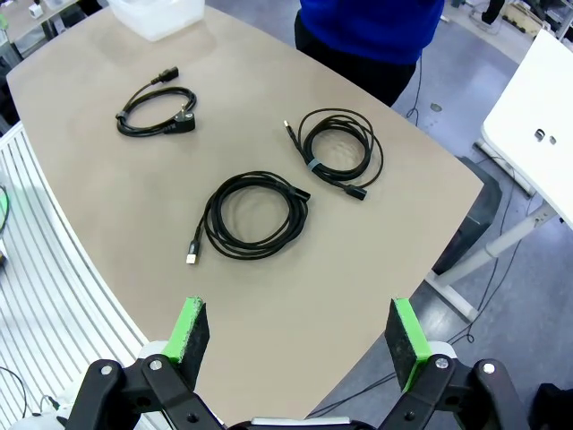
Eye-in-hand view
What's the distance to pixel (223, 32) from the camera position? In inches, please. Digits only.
27.5
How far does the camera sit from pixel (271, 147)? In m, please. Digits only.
0.547
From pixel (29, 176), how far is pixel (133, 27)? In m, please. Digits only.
0.491
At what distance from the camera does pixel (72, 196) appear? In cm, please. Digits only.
48.9
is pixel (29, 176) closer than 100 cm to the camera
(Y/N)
Y
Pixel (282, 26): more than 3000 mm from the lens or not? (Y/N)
N
